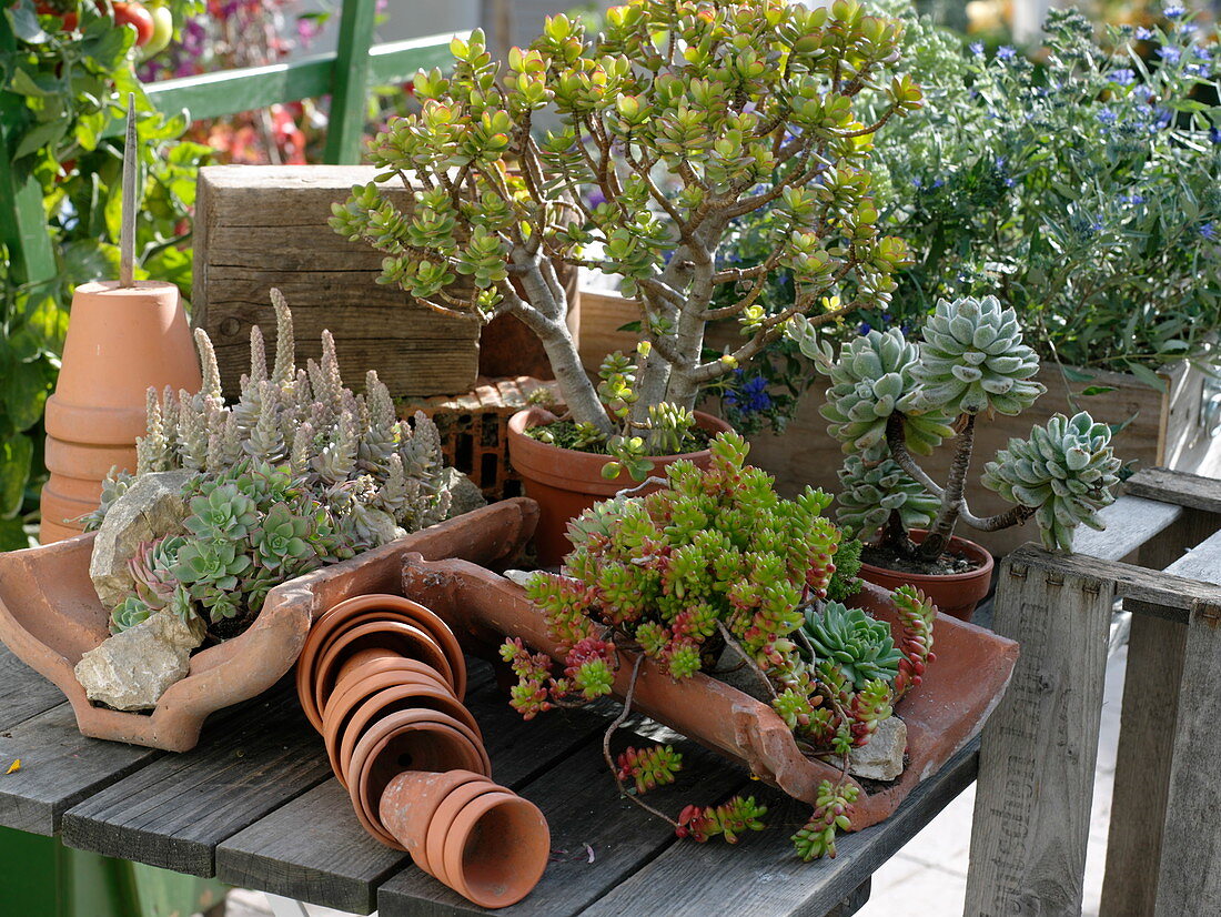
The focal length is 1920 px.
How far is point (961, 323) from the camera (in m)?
1.343
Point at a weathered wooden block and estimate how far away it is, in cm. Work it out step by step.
Position in the image: (314, 281)
Endpoints: (197, 200), (467, 389)
Size in pixels = √((467 - 197)² + (389 - 200)²) = 330 px
Real size ≈ 28.9 cm
Depth = focal length × real size / size in pixels = 1920 × 28.9 / 330 = 168.1 cm
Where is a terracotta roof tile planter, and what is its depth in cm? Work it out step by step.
Position in the image: (740, 713)
Endpoints: (407, 591), (975, 733)
Size in pixels = √((975 - 407)² + (733 - 591)²) = 585 px
Real size ≈ 40.6 cm
Depth = focal length × real size / size in pixels = 1920 × 40.6 / 585 = 133.3 cm
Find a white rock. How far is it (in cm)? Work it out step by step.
Position in the image: (134, 528)
Endpoints: (98, 597), (174, 472)
Size in pixels = √((174 - 98)² + (597 - 472)²) = 146 px
Real size ≈ 10.5 cm
Depth = focal length × real size / size in pixels = 1920 × 10.5 / 146 = 138.1 cm
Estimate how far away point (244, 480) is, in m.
1.351
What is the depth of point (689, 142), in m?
1.366
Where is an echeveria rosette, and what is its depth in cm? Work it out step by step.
Position in the image: (876, 394)
Endpoints: (804, 338), (927, 454)
Size in pixels = √((927 - 804)² + (454 - 338)²) = 169 px
Real size ≈ 12.6 cm
Depth = focal length × real size / size in pixels = 1920 × 12.6 / 169 = 143.1 cm
